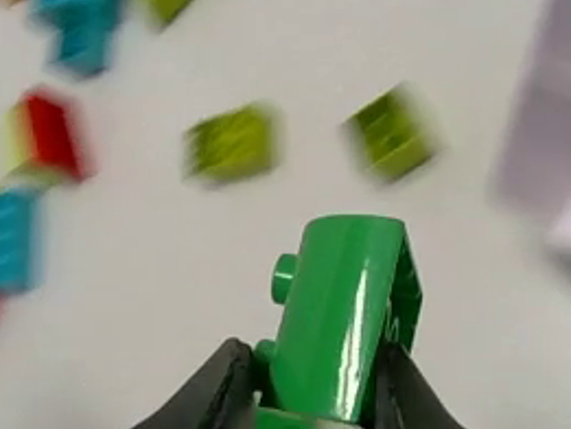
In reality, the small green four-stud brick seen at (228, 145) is 37 mm wide.
